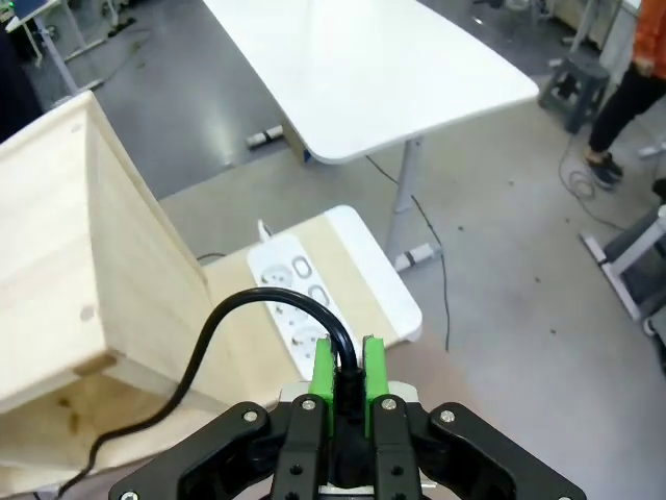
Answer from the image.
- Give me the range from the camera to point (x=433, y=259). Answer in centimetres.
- That's 153.5 centimetres.
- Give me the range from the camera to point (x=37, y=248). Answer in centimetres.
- That's 15.6 centimetres.
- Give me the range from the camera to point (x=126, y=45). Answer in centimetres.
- That's 261.1 centimetres.
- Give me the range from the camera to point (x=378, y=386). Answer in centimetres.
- That's 11.3 centimetres.
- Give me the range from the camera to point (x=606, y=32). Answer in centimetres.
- That's 230.6 centimetres.
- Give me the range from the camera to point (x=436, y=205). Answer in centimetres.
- That's 166.6 centimetres.
